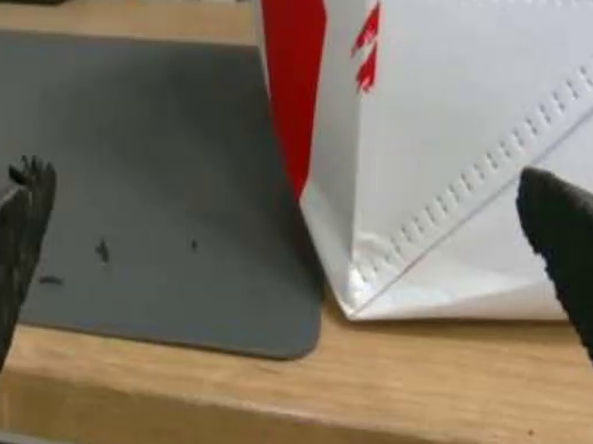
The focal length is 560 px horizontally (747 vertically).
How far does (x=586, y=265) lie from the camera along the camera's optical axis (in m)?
0.111

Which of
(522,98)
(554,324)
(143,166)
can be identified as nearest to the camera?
(522,98)

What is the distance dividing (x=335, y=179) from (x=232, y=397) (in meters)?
0.087

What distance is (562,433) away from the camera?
0.824ft

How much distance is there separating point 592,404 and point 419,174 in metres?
0.110

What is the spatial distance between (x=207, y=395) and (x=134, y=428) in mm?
37

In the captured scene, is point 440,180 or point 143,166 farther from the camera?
point 143,166

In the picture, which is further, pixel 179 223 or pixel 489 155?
pixel 179 223

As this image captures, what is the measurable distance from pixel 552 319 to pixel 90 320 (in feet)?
0.730

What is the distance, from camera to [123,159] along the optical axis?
39.8cm

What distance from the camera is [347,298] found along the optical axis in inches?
10.74

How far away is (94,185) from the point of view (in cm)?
36.3

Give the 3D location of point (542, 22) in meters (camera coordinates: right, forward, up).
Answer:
(0.098, 0.231, 0.061)

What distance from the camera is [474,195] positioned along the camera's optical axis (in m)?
0.254

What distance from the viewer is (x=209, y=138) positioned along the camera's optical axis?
0.441m

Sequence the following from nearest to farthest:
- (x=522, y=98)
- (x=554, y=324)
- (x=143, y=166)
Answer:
(x=522, y=98)
(x=554, y=324)
(x=143, y=166)

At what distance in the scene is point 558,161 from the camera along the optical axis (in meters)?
0.249

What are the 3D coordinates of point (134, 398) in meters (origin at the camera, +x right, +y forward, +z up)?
(-0.072, 0.241, -0.058)

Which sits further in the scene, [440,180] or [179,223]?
[179,223]

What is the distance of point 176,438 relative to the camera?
24.6cm

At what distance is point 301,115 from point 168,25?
51.4 centimetres

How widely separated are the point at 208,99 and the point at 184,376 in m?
0.293

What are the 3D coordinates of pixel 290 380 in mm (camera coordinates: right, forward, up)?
(-4, 254, -53)
